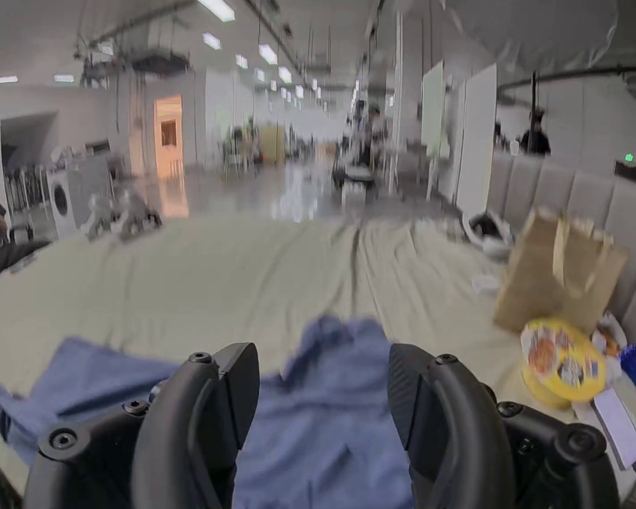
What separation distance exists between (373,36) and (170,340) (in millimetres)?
7701

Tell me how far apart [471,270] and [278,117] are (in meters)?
7.167

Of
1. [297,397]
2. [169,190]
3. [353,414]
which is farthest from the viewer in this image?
[169,190]

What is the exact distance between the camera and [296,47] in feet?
18.411

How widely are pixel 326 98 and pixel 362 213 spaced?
508.0 cm

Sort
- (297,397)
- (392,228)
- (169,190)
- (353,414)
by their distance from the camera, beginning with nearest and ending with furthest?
(353,414)
(297,397)
(392,228)
(169,190)

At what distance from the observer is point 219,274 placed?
2.036 feet

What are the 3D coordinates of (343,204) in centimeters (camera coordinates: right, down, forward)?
(34.8, -67.3, 341.5)

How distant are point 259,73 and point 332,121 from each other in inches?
100.98

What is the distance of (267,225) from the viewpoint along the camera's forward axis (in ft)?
3.209

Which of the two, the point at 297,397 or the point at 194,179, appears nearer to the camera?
the point at 297,397

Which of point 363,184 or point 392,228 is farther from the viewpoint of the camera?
point 363,184

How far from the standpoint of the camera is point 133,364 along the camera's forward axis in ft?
1.091

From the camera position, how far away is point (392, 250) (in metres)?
0.775

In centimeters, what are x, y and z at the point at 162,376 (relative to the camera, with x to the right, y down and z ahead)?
(-24.3, 19.5, 32.6)

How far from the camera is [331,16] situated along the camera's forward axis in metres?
4.618

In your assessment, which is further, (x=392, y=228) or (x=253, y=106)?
(x=253, y=106)

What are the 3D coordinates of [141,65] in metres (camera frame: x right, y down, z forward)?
(-4.517, -4.695, 4.214)

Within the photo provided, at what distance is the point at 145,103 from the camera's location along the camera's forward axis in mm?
5395

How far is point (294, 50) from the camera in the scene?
5683 mm

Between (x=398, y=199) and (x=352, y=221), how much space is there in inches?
112.76

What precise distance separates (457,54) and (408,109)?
7.297 ft

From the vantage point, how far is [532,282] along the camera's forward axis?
14.12 inches
